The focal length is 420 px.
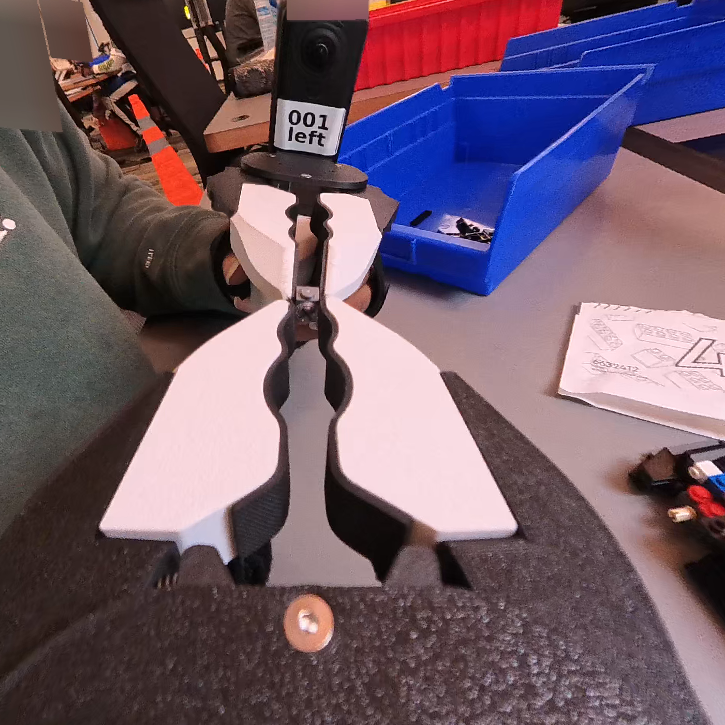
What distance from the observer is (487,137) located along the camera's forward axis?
53.2 centimetres

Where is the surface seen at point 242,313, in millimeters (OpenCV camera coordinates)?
(-115, -47, 369)

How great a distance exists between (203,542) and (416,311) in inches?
11.73

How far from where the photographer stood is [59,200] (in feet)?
0.974

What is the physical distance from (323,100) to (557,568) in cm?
23.9

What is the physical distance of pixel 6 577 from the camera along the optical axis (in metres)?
0.054

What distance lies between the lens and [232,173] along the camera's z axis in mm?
204

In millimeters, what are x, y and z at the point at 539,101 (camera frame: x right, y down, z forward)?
(191, -296, 476)

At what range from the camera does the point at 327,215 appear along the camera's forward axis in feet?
0.612

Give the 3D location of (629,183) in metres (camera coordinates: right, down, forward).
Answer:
(0.269, -0.191, 0.462)

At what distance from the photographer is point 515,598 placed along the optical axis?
2.41 inches

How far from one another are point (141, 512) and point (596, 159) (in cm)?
47.6

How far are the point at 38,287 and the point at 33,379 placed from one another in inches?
1.96

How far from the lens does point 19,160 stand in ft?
0.741

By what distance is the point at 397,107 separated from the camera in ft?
1.496

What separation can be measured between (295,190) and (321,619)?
20.4 centimetres

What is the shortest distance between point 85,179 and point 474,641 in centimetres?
40.8

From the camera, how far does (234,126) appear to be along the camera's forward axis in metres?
0.676
